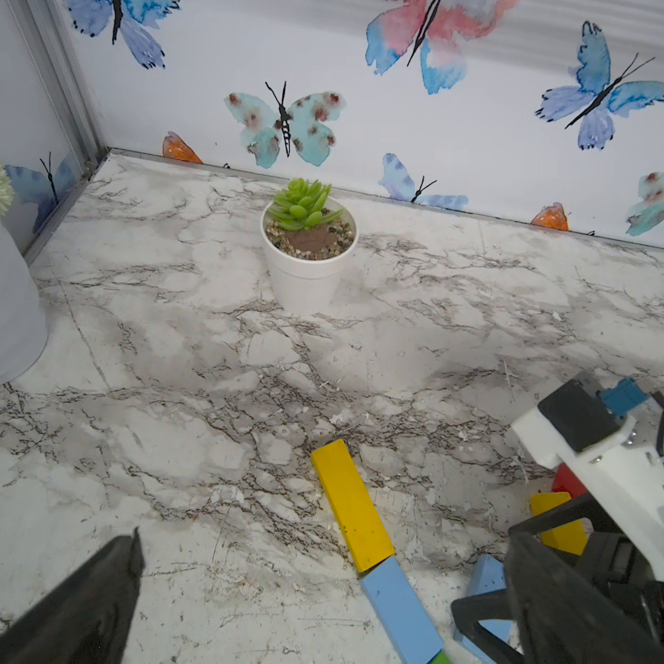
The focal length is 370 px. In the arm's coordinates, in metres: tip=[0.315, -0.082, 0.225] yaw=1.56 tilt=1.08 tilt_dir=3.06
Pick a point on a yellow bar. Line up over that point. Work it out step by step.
Yellow bar: pixel (363, 531)
Spot straight below the gripper: (272, 592)
Gap right in the picture ~ 0.067 m
Gap up in the picture ~ 0.037 m
Picture right, in the arm's axes = (cos(yaw), sin(yaw)) = (cos(1.56), sin(1.56)) = (0.011, 1.000)
Picture up, in the arm's axes = (-sin(yaw), cos(yaw)) = (-1.000, 0.011)
Move = gap right * picture right + gap up * picture up = 0.067 * (0.011, 1.000) + 0.037 * (-1.000, 0.011) = (-0.036, 0.067) m
Goal = tip + move = (0.315, -0.082) + (-0.036, 0.067) = (0.279, -0.015) m
Distance to move = sqrt((-0.036)**2 + 0.067**2) = 0.076 m
Lined up before moving (within 0.02 m)? 0.076 >= 0.02, so no
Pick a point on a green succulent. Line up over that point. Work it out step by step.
Green succulent: pixel (296, 208)
Spot straight below the gripper: (272, 592)
Gap right in the picture ~ -0.002 m
Gap up in the picture ~ 0.255 m
Picture right, in the arm's axes = (cos(yaw), sin(yaw)) = (cos(1.56), sin(1.56)) = (0.011, 1.000)
Picture up, in the arm's axes = (-sin(yaw), cos(yaw)) = (-1.000, 0.011)
Move = gap right * picture right + gap up * picture up = -0.002 * (0.011, 1.000) + 0.255 * (-1.000, 0.011) = (-0.255, 0.001) m
Goal = tip + move = (0.315, -0.082) + (-0.255, 0.001) = (0.060, -0.081) m
Distance to move = sqrt((-0.255)**2 + 0.001**2) = 0.255 m
Lined up before moving (within 0.02 m)? 0.255 >= 0.02, so no
